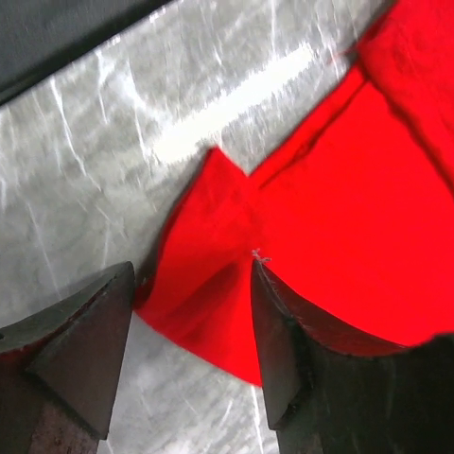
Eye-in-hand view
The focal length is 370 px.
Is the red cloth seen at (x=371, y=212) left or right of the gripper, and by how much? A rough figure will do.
Close to 9 cm right.
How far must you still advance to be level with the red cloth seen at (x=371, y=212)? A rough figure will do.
Still 4 cm.
